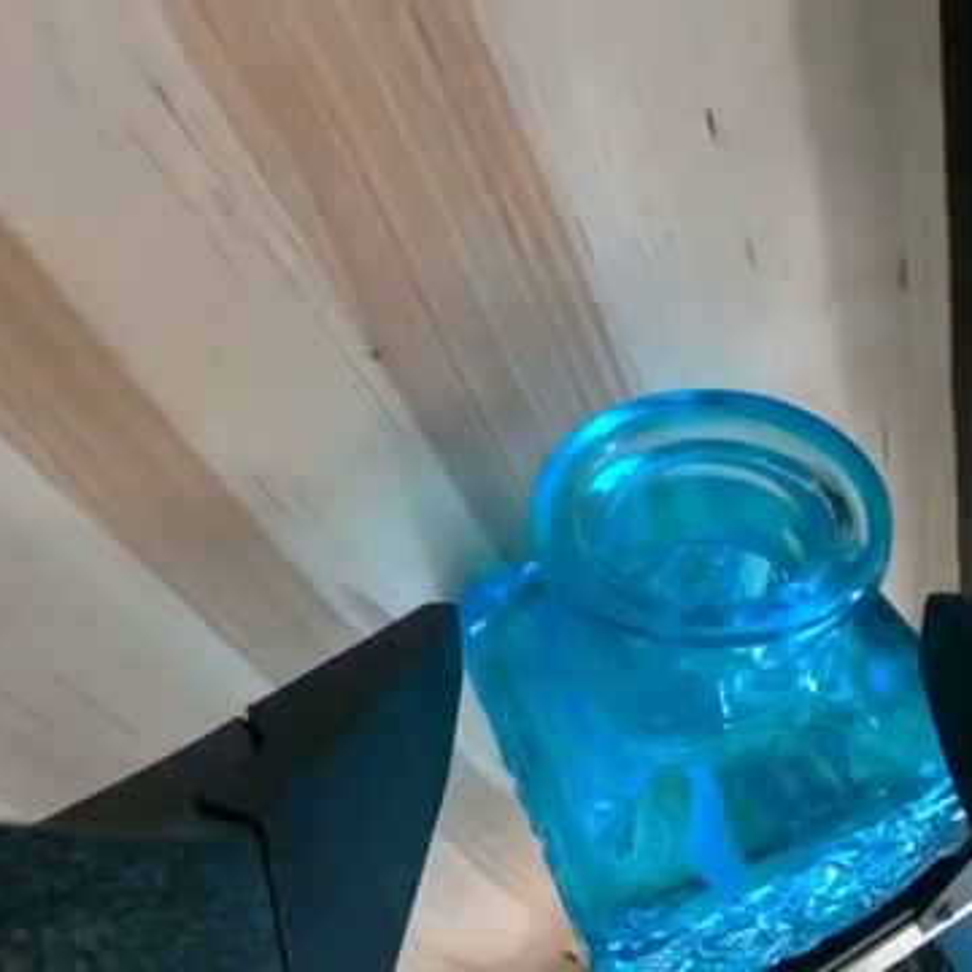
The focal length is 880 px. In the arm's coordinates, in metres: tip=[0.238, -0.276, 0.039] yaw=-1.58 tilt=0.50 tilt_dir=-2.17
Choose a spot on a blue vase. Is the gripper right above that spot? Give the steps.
Blue vase: at (692, 646)
Spot straight below the gripper: (629, 542)
Gap right in the picture ≈ 0.003 m
Gap up in the picture ≈ -0.010 m
Picture right, in the arm's axes = (cos(yaw), sin(yaw)) = (cos(-1.58), sin(-1.58)) = (-0.009, -1.000)
Picture up, in the arm's axes = (-sin(yaw), cos(yaw)) = (1.000, -0.009)
Move = gap right × picture right + gap up × picture up = 0.003 × (-0.009, -1.000) + (-0.010) × (1.000, -0.009) = (-0.010, -0.003) m
Target = tip + move = (0.238, -0.276) + (-0.010, -0.003) = (0.228, -0.279) m
Distance to move = √((-0.010)² + (-0.003)²) = 0.010 m
Lined up (within 0.02 m)? 0.010 < 0.02, so yes
